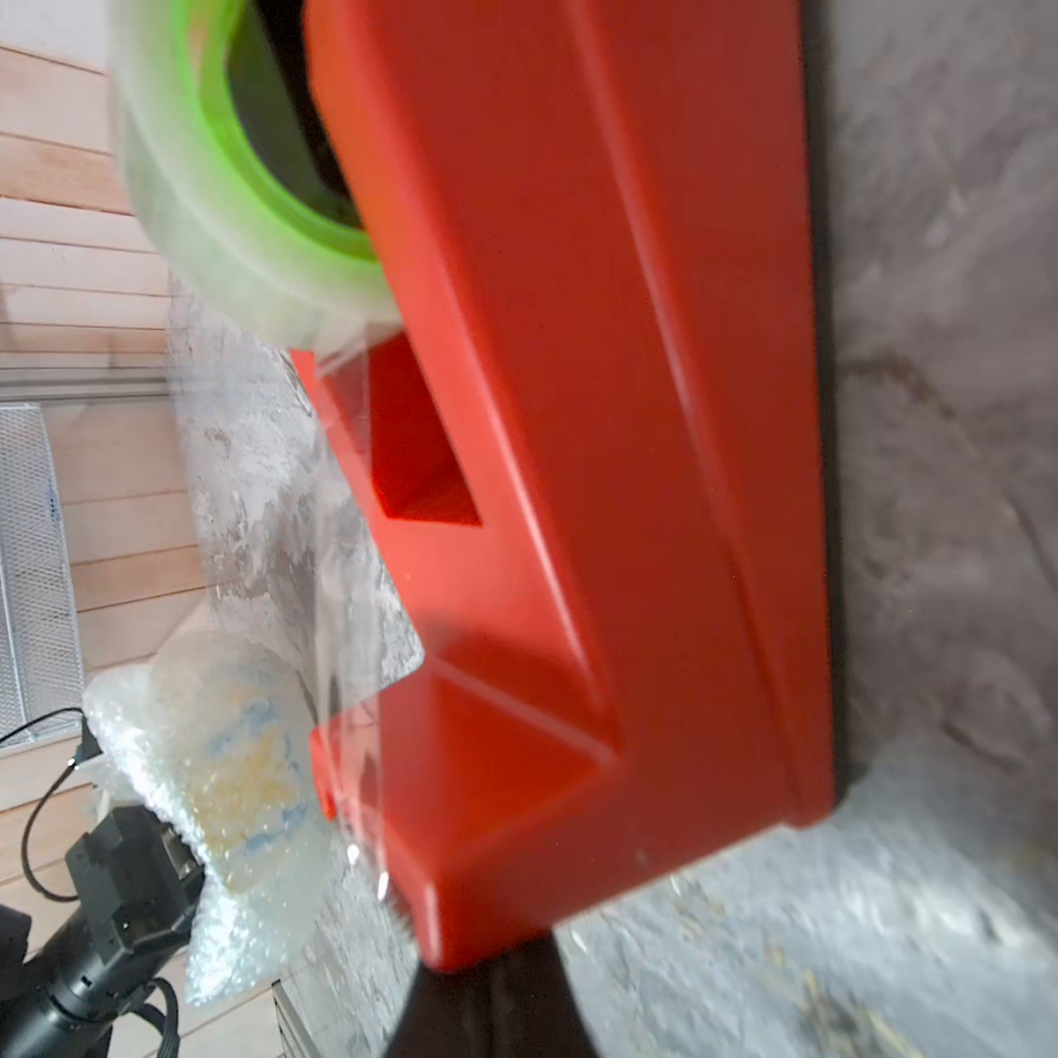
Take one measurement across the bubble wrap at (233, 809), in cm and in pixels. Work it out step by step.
True size ≈ 15.2 cm
Opposite edges: (172, 641), (287, 959)
Apparent size = sqrt((287 - 172)^2 + (959 - 641)^2) = 338 px
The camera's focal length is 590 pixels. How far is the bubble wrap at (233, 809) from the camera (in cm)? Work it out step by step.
Depth = focal length * true size / apparent size = 590 * 15.2 / 338 = 26.5 cm
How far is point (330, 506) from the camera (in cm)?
28.0
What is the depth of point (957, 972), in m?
0.083
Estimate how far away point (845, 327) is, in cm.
8.2
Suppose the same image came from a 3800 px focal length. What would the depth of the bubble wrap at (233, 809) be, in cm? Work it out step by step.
Depth = focal length * true size / apparent size = 3800 * 15.2 / 338 = 170.9 cm
